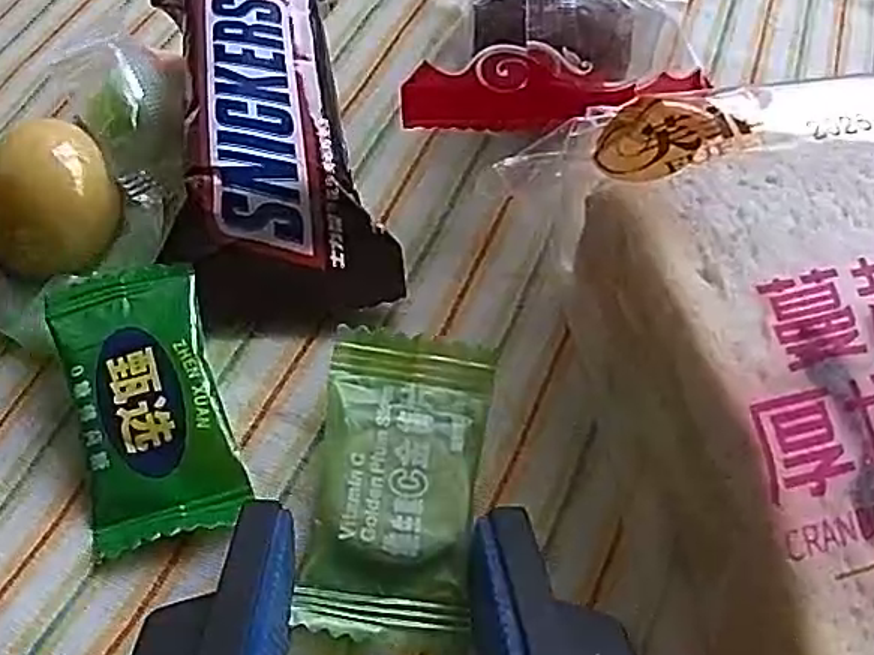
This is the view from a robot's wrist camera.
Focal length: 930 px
Question: If tape were laid horizontally from the left edge of the picture, which would it reach using less tape, the dark green candy seen at (149, 408) or the pale green candy seen at (399, 499)?
Options: the pale green candy | the dark green candy
Answer: the dark green candy

Question: With x increasing to the right across the image, is the x-coordinate of the dark green candy seen at (149, 408) less than that of the pale green candy seen at (399, 499)?
Options: yes | no
Answer: yes

